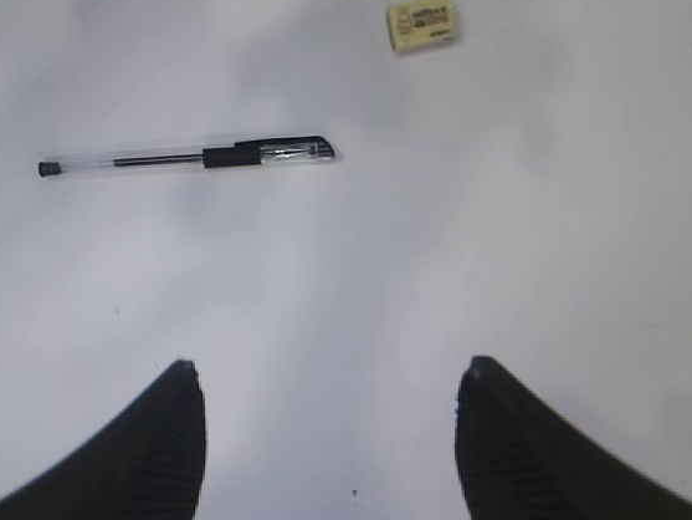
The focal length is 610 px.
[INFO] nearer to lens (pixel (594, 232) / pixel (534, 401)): Pixel (534, 401)
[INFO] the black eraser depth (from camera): Not in frame
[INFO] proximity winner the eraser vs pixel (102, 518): Pixel (102, 518)
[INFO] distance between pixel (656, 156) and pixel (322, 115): 182 mm
